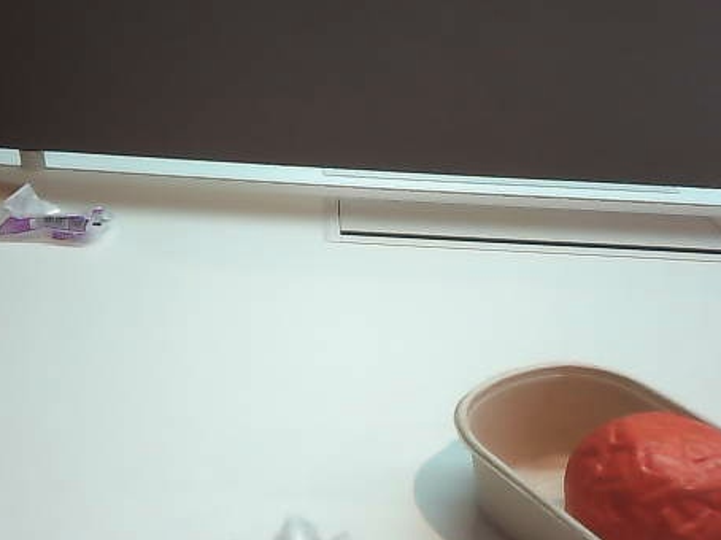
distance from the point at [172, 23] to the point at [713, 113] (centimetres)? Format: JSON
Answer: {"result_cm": 52.1}
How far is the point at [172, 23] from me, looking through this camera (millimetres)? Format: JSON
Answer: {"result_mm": 670}
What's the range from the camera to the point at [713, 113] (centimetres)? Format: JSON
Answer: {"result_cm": 72.8}
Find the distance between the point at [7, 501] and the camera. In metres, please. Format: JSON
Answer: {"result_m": 0.315}
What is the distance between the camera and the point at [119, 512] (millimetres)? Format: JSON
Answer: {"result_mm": 315}
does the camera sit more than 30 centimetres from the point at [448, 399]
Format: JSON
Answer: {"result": true}
